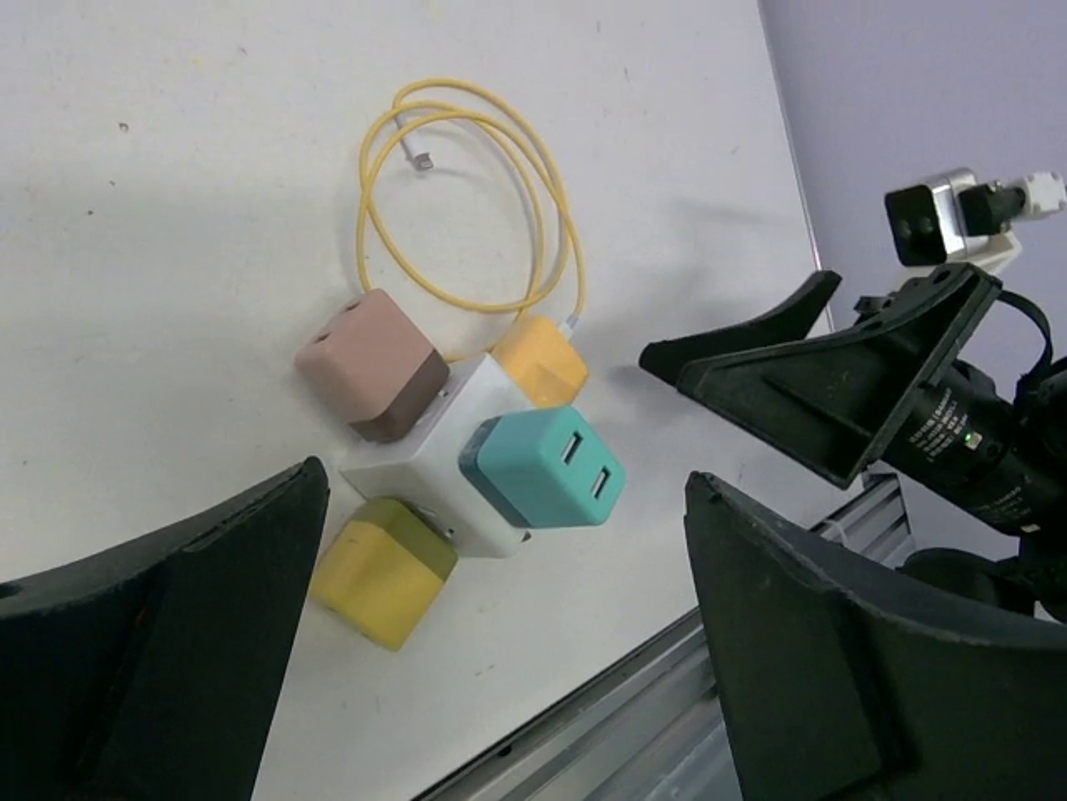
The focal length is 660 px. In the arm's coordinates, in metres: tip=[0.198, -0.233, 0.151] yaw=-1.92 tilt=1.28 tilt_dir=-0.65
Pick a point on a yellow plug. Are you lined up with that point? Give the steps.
Yellow plug: at (536, 354)
Where the gripper would land if lowered vertically: (254, 519)
Offset right in the image ≈ 0.092 m
Offset up in the image ≈ 0.076 m
Image right, in the arm's axes = (cos(yaw), sin(yaw)) = (cos(-1.92), sin(-1.92)) = (-0.342, -0.940)
Image up, in the arm's axes = (-sin(yaw), cos(yaw)) = (0.940, -0.342)
Move = offset right × image right + offset up × image up = 0.092 × (-0.342, -0.940) + 0.076 × (0.940, -0.342) = (0.040, -0.112) m
New position = tip + move = (0.198, -0.233) + (0.040, -0.112) = (0.238, -0.345) m
Distance to move = √(0.040² + (-0.112)²) = 0.119 m
Lined up (within 0.02 m)? 0.119 ≥ 0.02, so no
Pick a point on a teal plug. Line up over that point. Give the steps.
Teal plug: at (539, 463)
Where the gripper would land if lowered vertically: (254, 519)
Offset right in the image ≈ 0.050 m
Offset up in the image ≈ 0.016 m
Image right, in the arm's axes = (cos(yaw), sin(yaw)) = (cos(-1.92), sin(-1.92)) = (-0.342, -0.940)
Image up, in the arm's axes = (-sin(yaw), cos(yaw)) = (0.940, -0.342)
Move = offset right × image right + offset up × image up = 0.050 × (-0.342, -0.940) + 0.016 × (0.940, -0.342) = (-0.002, -0.052) m
New position = tip + move = (0.198, -0.233) + (-0.002, -0.052) = (0.196, -0.285) m
Distance to move = √((-0.002)² + (-0.052)²) = 0.052 m
Lined up already (within 0.02 m)? 0.052 ≥ 0.02, so no
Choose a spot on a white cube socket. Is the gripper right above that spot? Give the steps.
White cube socket: at (412, 468)
Where the gripper would land if lowered vertically: (254, 519)
Offset right in the image ≈ 0.033 m
Offset up in the image ≈ 0.018 m
Image right, in the arm's axes = (cos(yaw), sin(yaw)) = (cos(-1.92), sin(-1.92)) = (-0.342, -0.940)
Image up, in the arm's axes = (-sin(yaw), cos(yaw)) = (0.940, -0.342)
Move = offset right × image right + offset up × image up = 0.033 × (-0.342, -0.940) + 0.018 × (0.940, -0.342) = (0.006, -0.037) m
New position = tip + move = (0.198, -0.233) + (0.006, -0.037) = (0.204, -0.270) m
Distance to move = √(0.006² + (-0.037)²) = 0.037 m
Lined up (within 0.02 m)? 0.037 ≥ 0.02, so no
